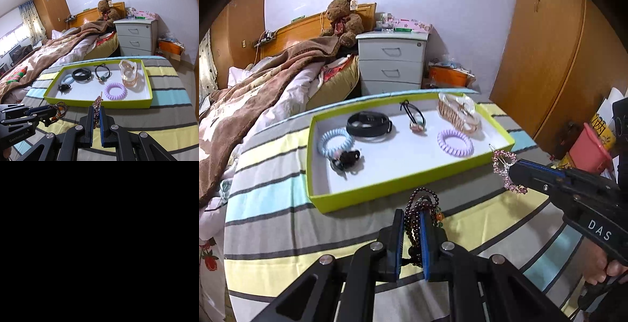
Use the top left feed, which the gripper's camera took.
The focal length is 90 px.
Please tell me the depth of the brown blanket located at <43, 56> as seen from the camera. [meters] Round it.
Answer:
Depth: 0.78 m.
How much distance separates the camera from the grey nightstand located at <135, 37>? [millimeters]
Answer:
Depth: 816 mm.
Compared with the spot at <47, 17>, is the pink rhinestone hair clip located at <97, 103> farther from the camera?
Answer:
No.
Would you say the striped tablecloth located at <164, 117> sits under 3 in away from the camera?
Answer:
No.
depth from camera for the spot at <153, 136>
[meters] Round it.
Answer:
I'd say 0.13 m.
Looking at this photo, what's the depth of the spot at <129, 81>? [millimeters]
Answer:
The depth is 205 mm.
